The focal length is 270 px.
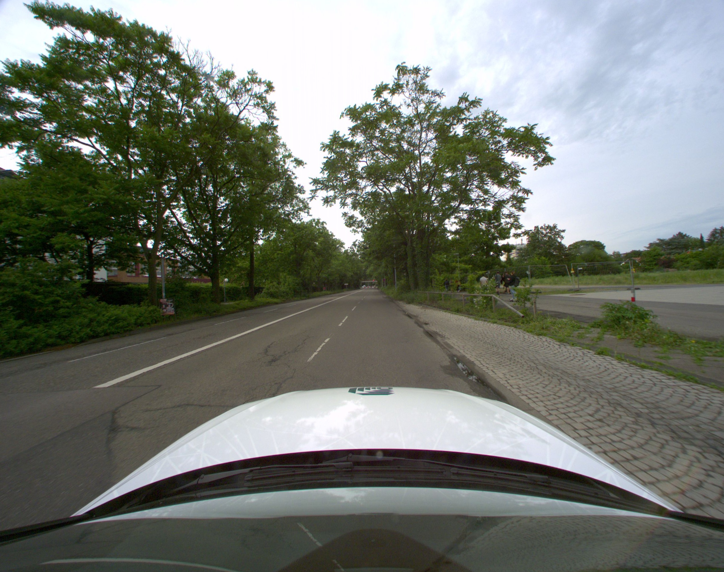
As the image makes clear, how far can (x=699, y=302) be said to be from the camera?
29.9 feet

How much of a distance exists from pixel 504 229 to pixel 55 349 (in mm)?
36220

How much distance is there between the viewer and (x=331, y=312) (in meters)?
14.6

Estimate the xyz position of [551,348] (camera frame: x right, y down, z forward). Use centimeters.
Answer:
(369, 127, 542)

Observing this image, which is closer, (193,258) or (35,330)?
(35,330)

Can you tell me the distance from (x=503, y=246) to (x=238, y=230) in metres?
27.4

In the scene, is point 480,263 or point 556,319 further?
point 480,263

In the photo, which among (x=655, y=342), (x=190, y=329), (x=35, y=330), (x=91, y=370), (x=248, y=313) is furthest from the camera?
(x=248, y=313)

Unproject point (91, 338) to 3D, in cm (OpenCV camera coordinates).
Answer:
(-1033, 201, 1016)

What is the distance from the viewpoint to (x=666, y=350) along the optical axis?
15.1ft

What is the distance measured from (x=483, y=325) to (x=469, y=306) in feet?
15.3

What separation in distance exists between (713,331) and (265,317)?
1480 centimetres

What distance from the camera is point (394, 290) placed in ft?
108

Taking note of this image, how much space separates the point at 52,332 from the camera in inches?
353

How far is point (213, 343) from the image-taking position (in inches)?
288

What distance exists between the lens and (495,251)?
3265 centimetres

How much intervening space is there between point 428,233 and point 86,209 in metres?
19.5

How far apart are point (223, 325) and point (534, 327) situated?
11.9 m

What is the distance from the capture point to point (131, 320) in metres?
11.7

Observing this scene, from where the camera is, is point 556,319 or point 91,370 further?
point 556,319

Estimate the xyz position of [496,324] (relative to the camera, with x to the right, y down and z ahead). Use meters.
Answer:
(4.04, 1.25, 8.48)

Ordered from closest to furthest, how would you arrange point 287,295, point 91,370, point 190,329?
point 91,370 → point 190,329 → point 287,295

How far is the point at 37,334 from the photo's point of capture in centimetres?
855
